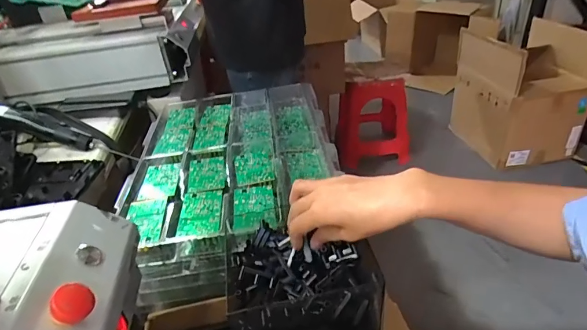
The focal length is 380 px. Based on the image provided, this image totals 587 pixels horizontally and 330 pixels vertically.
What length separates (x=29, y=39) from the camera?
2.984 feet

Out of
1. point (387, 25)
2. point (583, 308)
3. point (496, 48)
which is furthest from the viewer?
point (387, 25)

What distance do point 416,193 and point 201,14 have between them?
1.068 m

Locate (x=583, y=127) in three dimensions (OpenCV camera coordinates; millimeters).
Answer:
(1248, -163, 1647)

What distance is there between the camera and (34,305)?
10.99 inches

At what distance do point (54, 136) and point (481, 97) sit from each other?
164.8 centimetres

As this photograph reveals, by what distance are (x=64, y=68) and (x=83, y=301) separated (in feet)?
2.445

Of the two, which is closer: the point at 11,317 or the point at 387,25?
the point at 11,317

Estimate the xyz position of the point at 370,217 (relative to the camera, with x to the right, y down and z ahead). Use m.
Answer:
(0.076, 0.052, 0.379)

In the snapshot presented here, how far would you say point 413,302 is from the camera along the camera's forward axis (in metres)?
1.326

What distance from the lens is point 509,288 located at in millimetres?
1260

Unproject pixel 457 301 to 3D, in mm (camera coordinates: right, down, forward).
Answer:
(557, 465, 1301)

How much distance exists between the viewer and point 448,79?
7.846 ft

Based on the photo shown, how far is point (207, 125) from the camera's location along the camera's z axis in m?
0.801

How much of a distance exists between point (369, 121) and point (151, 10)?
1.358 meters

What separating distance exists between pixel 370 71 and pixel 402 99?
0.635 ft

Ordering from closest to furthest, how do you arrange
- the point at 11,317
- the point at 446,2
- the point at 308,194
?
the point at 11,317
the point at 308,194
the point at 446,2

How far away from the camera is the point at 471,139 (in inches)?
70.54

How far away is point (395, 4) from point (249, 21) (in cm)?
165.7

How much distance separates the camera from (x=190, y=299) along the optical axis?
0.597 meters

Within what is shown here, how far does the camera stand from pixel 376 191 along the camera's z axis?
15.13 inches

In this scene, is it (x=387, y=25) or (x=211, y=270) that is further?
(x=387, y=25)

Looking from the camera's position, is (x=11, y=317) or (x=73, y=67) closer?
(x=11, y=317)
